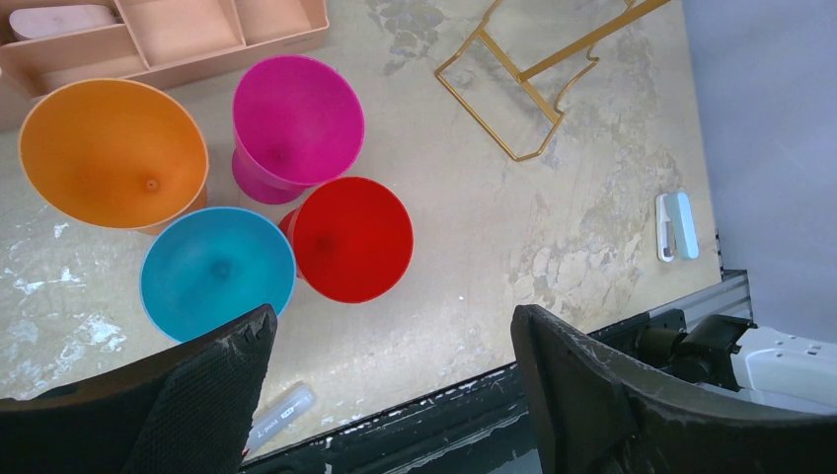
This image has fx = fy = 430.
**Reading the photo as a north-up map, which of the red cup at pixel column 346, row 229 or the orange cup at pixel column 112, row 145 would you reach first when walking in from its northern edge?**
the orange cup

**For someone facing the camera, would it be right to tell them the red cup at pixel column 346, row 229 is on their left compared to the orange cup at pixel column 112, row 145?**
yes

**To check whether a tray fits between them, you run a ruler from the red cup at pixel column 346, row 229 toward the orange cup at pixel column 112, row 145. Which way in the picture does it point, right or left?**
left

